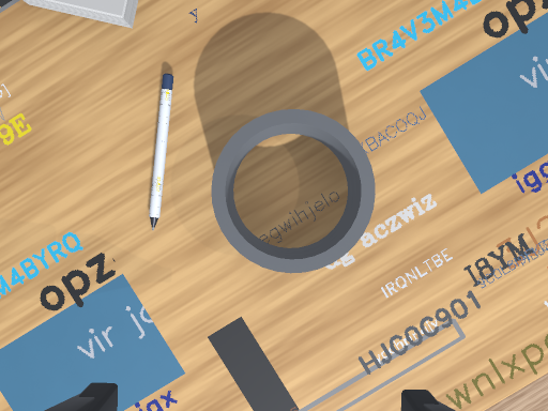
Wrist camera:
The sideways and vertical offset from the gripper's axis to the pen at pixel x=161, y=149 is seven centimetres left and nine centimetres up.
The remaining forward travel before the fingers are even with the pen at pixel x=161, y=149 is sixteen centimetres.
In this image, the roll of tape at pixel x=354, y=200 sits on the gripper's right.
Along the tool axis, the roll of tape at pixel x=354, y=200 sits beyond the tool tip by thirteen centimetres.
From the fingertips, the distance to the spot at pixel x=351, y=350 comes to eighteen centimetres.
